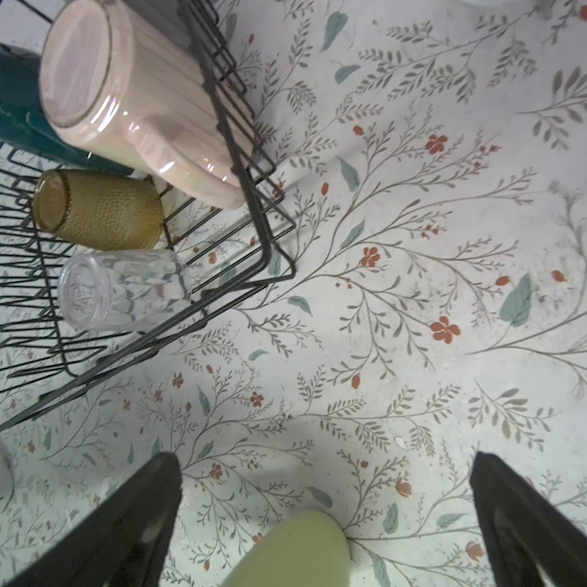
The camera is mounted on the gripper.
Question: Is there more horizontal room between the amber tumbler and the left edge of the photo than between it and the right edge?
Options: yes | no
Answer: no

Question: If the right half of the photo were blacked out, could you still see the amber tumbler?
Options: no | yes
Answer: yes

